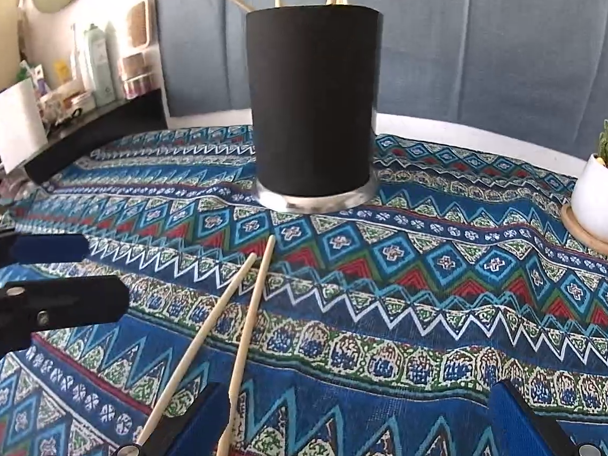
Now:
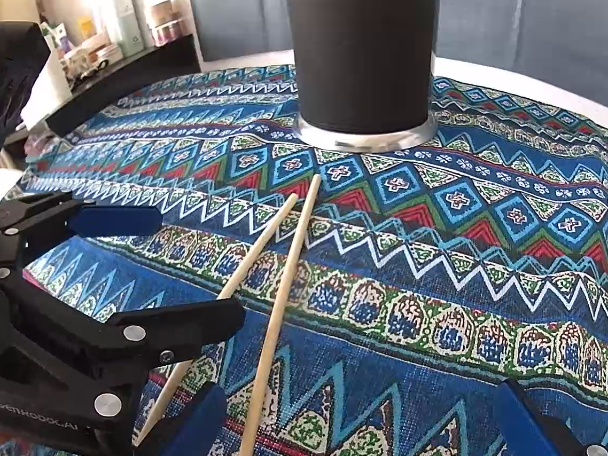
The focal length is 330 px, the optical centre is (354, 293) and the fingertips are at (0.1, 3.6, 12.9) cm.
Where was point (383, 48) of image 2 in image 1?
[326, 121]
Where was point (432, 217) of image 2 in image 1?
[370, 269]
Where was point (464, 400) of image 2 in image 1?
[396, 415]
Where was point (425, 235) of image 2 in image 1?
[363, 285]
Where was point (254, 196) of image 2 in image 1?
[219, 255]
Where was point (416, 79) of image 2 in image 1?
[358, 145]
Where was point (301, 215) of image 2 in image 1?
[259, 271]
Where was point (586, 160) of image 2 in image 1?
[517, 204]
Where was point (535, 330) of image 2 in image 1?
[458, 353]
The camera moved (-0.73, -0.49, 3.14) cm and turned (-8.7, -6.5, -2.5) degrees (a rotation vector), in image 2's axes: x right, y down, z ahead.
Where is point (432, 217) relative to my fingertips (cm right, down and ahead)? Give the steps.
Match in image 1: (370, 269)
Lens distortion: too large to triangulate
Depth by eye: about 16.9 cm
Right of the camera: about 4.2 cm
Down from the camera: about -4.1 cm
Offset = (right, down, depth) - fingertips = (4.2, -4.1, 16.9) - (0.1, 3.6, 12.9) = (4.1, -7.7, 4.0) cm
If I closed now, would that point be between the fingertips? no
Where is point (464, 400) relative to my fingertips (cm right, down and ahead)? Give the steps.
Match in image 1: (396, 415)
Lens distortion: too large to triangulate
Depth by eye: about 11.1 cm
Right of the camera: about 4.0 cm
Down from the camera: about 3.9 cm
Offset = (right, down, depth) - fingertips = (4.0, 3.9, 11.1) - (0.1, 3.6, 12.9) = (3.9, 0.3, -1.8) cm
If I closed now, would that point be between the fingertips? maybe
